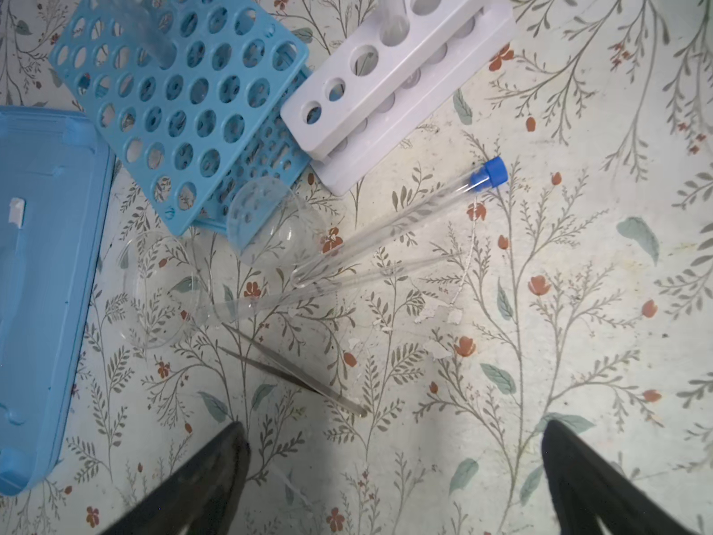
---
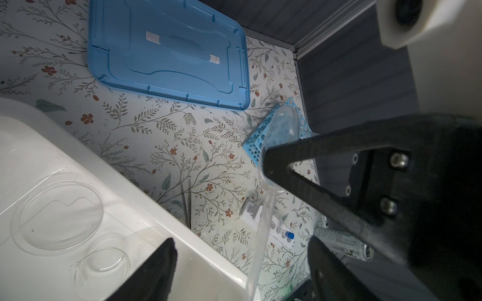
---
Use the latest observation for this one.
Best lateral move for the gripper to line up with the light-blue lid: left.
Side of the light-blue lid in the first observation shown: left.
